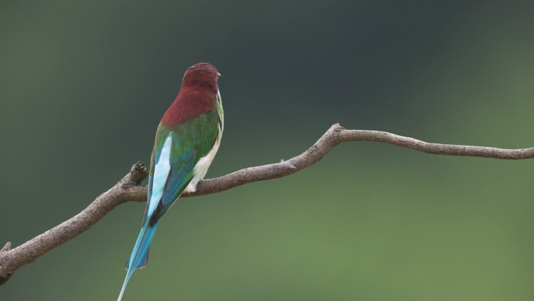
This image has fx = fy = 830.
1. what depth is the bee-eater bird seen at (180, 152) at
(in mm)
687 millimetres.
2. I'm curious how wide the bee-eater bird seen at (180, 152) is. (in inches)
1.9 inches.
